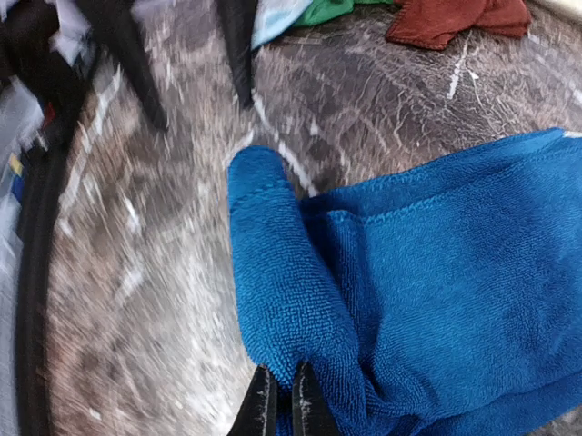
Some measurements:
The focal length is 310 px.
* **front-most of point (245, 316), point (295, 123):** point (245, 316)
* **farther target (point (261, 272), point (119, 385)):** point (119, 385)
* **range to point (266, 239) (centimetres):** 11
